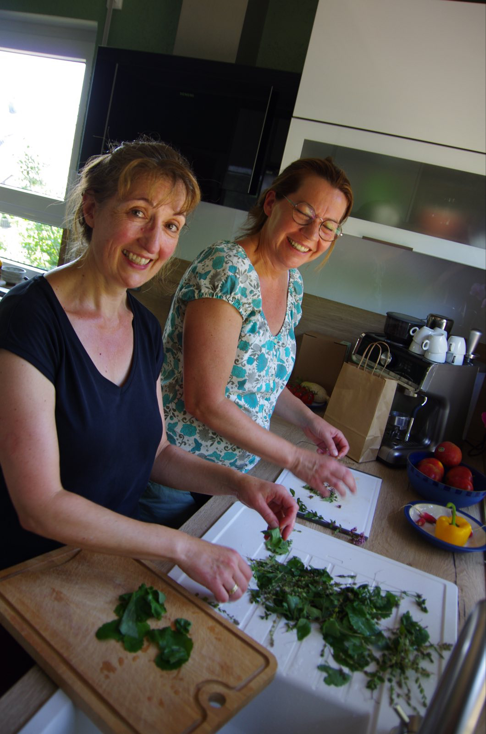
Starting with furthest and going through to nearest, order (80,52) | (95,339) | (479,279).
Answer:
(80,52) → (479,279) → (95,339)

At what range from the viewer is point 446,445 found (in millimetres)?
1481

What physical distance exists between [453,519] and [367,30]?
1.59 meters

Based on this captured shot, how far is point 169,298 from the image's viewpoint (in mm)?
2668

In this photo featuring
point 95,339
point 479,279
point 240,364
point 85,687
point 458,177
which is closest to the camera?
point 85,687

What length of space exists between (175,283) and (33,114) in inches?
56.1

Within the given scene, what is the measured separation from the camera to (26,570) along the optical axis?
786mm

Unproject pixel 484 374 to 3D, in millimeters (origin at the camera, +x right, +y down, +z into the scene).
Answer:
(951, 28, 2096)

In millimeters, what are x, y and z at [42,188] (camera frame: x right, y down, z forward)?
(-1170, -1039, 3109)

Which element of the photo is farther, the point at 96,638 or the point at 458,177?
the point at 458,177

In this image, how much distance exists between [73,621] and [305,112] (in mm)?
1796

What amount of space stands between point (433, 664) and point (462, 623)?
0.15 meters

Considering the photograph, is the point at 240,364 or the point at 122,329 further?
the point at 240,364

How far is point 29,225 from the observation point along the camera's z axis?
322 centimetres

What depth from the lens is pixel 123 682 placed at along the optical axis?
2.10 feet

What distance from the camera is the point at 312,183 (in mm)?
1321

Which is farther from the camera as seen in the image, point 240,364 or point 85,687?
point 240,364

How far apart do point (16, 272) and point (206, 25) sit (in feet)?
4.94

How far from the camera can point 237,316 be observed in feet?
4.03

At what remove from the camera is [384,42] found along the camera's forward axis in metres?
1.79

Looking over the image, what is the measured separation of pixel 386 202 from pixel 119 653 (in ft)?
5.65

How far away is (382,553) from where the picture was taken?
3.68 ft

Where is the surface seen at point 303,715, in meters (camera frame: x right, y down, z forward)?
(0.09, 0.50, 0.77)
